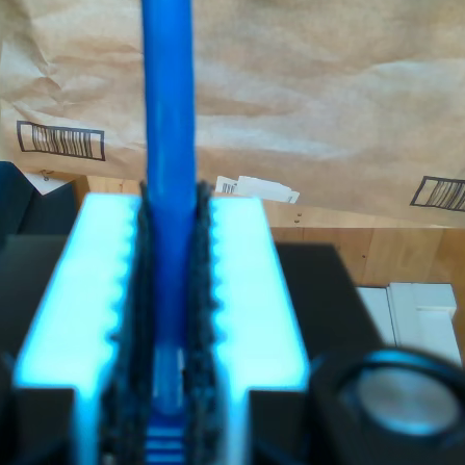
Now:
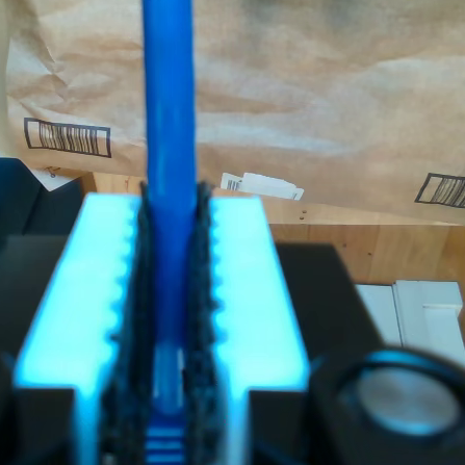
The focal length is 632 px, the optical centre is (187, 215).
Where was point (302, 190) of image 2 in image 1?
[297, 194]
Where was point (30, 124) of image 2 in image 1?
[23, 127]
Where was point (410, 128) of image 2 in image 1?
[405, 131]
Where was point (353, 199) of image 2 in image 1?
[348, 202]
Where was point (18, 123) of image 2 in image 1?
[11, 126]
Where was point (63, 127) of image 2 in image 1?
[57, 130]
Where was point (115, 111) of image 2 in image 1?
[110, 114]
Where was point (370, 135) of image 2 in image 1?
[366, 138]
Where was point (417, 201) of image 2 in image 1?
[413, 204]
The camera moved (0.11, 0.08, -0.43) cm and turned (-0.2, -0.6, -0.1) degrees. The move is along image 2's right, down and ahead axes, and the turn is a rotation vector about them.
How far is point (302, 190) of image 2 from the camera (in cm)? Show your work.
Match in image 1: (297, 194)
Lens distortion: small
Corrected for the turn = (297, 194) rotated by (0.2, 0.6, 0.1) degrees = (304, 192)
Disparity in x = 304 − 302 = 2 px, too small to triangulate
Estimated depth ≈ 59.3 cm
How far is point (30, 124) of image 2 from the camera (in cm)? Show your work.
Match in image 1: (23, 127)
Lens distortion: small
Corrected for the turn = (23, 127) rotated by (0.2, 0.6, 0.1) degrees = (30, 125)
Disparity in y = 125 − 124 = 1 px, too small to triangulate
Estimated depth ≈ 54.8 cm
